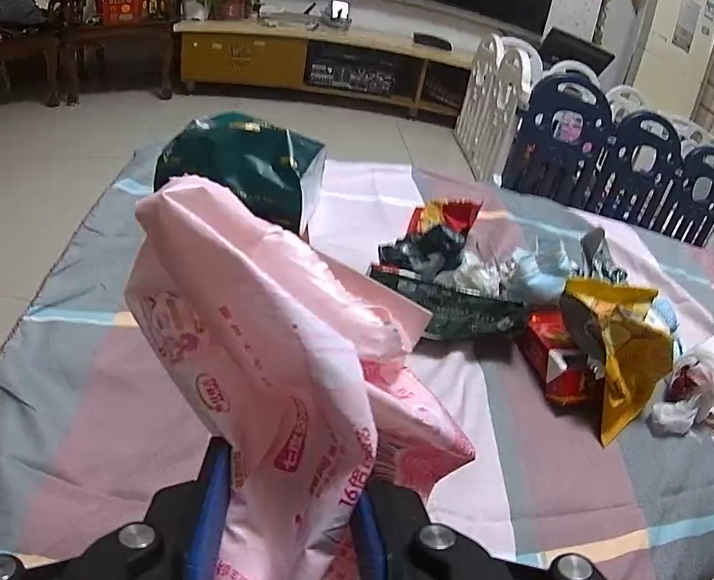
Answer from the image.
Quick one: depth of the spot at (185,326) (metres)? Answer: 0.11 m
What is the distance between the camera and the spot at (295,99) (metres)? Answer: 2.27 m
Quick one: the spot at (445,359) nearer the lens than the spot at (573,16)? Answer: Yes
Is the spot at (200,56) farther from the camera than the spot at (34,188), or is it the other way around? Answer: The spot at (200,56)
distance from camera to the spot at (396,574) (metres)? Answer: 0.07 m
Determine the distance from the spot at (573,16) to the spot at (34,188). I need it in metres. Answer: 2.99 m
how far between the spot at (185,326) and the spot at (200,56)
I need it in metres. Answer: 2.31 m
